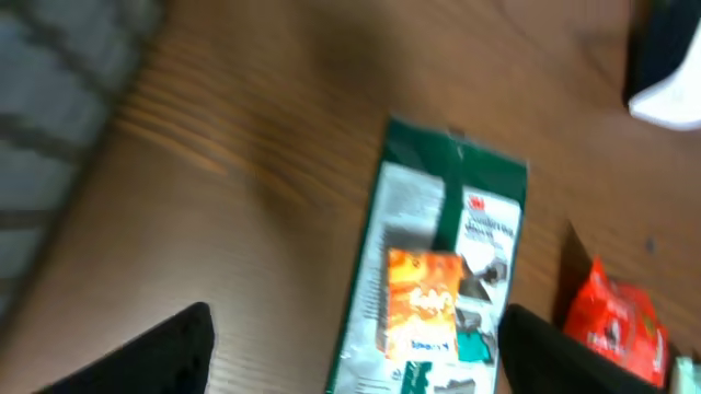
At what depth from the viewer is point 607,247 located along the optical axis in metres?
0.335

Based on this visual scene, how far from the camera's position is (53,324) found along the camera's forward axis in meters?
0.219

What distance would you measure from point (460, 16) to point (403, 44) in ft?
0.214

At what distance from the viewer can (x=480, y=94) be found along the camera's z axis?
0.314 metres

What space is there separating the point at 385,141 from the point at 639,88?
269mm

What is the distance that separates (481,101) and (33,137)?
30.6 centimetres

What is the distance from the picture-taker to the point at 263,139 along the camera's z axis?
0.860ft

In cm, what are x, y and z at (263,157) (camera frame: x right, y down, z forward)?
(-6.6, -3.0, 26.1)

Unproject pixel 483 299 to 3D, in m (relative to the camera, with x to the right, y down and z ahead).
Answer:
(0.102, 0.080, 0.278)

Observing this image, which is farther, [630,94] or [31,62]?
[630,94]

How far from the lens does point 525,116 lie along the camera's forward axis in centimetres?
32.5

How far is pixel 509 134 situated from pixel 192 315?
30.6 cm

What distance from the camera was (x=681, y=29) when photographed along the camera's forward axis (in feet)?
1.037

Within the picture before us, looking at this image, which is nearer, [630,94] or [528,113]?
[528,113]

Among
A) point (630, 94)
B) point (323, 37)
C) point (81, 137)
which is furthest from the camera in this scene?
point (630, 94)

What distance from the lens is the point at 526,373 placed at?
83 mm

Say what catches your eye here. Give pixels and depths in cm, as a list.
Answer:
- package [439, 273]: 24.4 cm

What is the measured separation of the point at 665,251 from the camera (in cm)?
35.4
